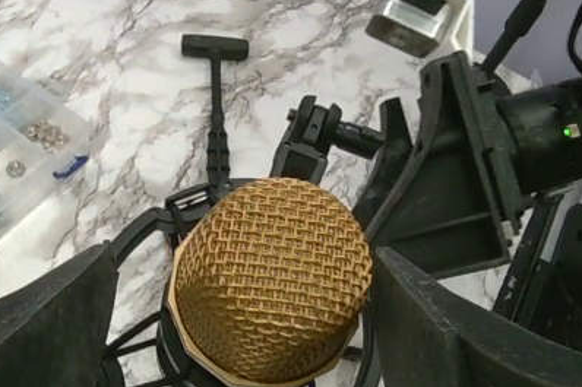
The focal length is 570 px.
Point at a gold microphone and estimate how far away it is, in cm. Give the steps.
Position in the image: (272, 269)
Opposite edges: (198, 362), (349, 211)
Apparent span = √((349 − 198)² + (362 − 211)²) = 214 px
Real span ≈ 5.0 cm
Distance = focal length × real span / apparent span = 570 × 5.0 / 214 = 13.3 cm
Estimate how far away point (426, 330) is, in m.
0.09
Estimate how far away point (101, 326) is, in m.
0.11
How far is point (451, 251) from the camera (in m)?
0.26
